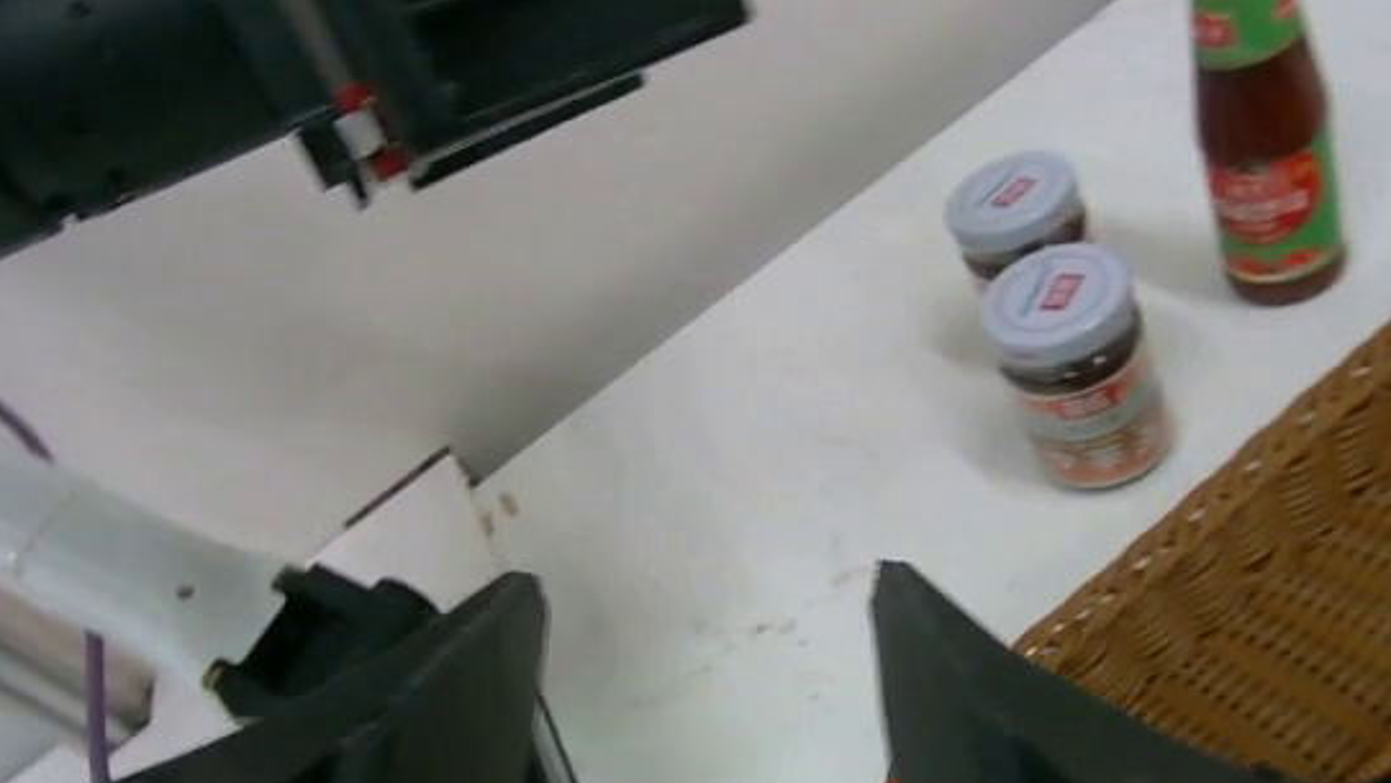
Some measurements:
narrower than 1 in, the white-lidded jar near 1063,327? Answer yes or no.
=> No
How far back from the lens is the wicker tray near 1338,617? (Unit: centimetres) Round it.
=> About 36 cm
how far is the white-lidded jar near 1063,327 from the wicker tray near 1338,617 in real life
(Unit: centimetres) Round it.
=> About 14 cm
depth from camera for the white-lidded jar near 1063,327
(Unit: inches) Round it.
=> About 16 in
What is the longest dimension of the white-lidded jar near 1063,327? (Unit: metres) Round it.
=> About 0.11 m
